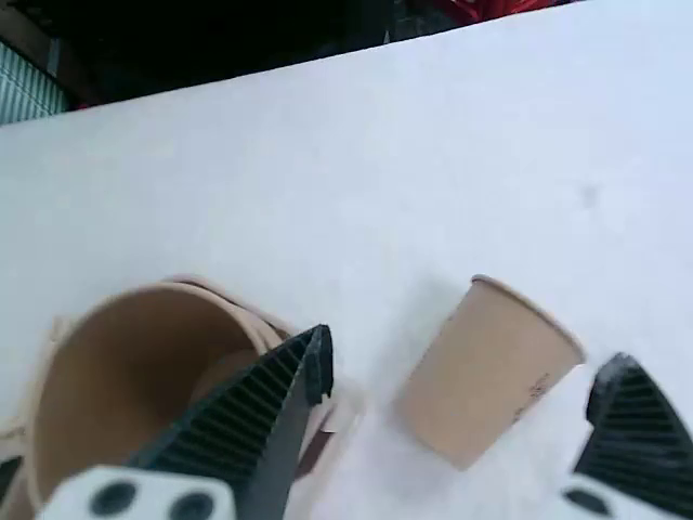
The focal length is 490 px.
The loose paper cup at [493, 369] length? A rough figure will do.
Answer:
9cm
Jaw opening for the loose paper cup at [493, 369]? A rough figure will do.
Answer:
6cm
So how far away from us is the loose paper cup at [493, 369] in this picture? A rough figure will do.
Answer:
24cm
